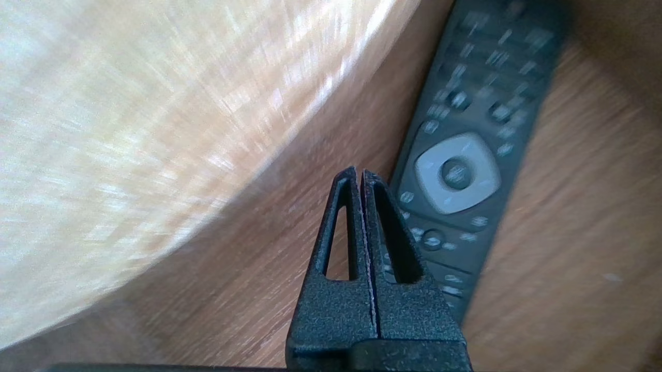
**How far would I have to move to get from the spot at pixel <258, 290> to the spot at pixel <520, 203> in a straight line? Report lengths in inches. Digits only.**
5

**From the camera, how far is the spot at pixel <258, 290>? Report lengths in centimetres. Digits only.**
17

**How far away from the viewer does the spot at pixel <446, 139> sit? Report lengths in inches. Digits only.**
5

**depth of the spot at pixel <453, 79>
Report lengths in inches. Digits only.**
5

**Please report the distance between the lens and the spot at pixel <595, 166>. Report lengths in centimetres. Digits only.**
15

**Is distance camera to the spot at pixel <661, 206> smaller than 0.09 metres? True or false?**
False.

